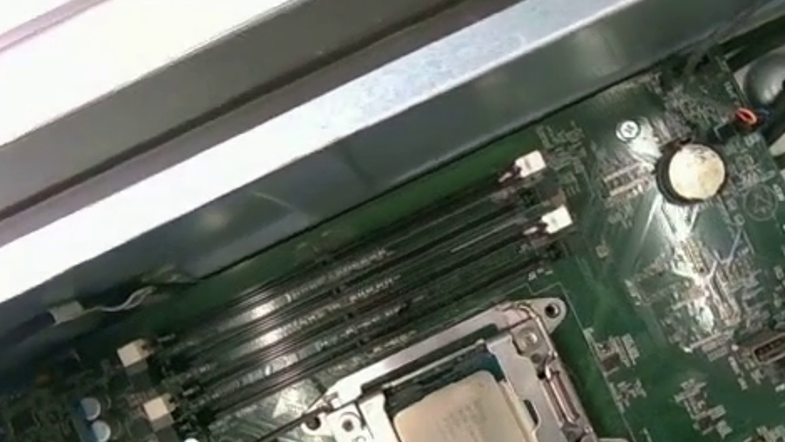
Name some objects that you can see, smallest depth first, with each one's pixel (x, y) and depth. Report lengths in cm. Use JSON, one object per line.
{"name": "silver capacitor", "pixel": [89, 407], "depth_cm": 22.9}
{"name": "black RAM slot", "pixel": [452, 240], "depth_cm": 23.5}
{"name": "black RAM slot", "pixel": [425, 282], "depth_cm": 23.6}

